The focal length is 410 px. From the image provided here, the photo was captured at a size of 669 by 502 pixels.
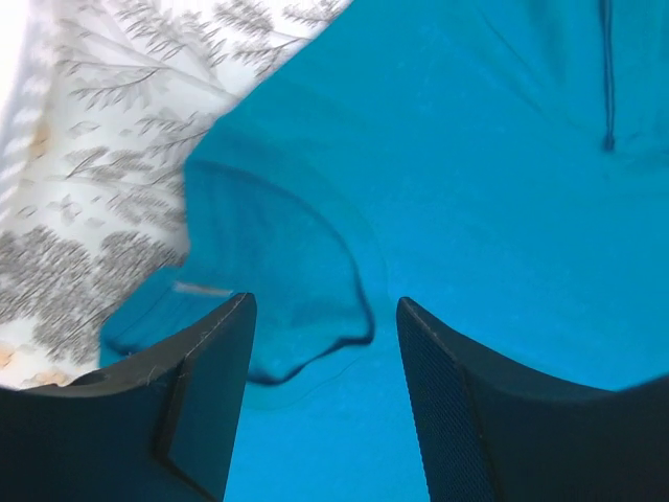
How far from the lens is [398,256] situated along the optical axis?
9.07 inches

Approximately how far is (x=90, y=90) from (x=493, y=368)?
0.624 ft

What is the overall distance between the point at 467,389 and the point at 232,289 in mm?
163

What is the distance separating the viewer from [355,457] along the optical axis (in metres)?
0.28

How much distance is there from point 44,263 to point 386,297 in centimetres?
17.8

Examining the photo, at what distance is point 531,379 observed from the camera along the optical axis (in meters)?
0.07

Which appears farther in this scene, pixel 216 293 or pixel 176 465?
pixel 216 293

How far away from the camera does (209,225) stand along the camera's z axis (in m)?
0.20

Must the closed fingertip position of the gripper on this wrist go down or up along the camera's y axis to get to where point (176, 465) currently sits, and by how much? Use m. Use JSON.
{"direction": "down", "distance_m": 0.021}

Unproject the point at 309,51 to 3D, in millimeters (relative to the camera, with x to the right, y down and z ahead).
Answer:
(-7, -92, 185)

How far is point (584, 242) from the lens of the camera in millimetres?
249

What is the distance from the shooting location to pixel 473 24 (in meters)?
0.19

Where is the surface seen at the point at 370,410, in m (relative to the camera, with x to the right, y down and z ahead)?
(0.029, 0.101, 0.265)

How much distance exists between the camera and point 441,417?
0.09 meters

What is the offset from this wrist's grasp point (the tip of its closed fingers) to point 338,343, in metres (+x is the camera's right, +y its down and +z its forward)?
(0.008, 0.034, 0.093)

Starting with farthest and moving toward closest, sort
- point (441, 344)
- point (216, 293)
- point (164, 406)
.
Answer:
point (216, 293), point (441, 344), point (164, 406)

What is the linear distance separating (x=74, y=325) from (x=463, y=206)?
21.7 centimetres

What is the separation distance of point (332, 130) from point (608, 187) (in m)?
0.17

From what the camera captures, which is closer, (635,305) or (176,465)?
(176,465)

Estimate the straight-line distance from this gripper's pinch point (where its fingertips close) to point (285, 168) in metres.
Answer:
0.08

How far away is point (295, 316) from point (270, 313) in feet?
0.05

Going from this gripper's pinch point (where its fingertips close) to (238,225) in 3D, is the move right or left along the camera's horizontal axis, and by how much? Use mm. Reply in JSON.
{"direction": "left", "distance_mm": 43}

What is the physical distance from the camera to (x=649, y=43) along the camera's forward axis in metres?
0.21

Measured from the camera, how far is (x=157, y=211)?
199 mm

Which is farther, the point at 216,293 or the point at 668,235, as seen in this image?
the point at 668,235

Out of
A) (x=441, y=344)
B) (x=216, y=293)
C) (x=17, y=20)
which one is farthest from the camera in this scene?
(x=216, y=293)

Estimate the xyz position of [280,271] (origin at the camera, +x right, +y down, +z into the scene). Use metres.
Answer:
(-0.024, 0.009, 0.221)
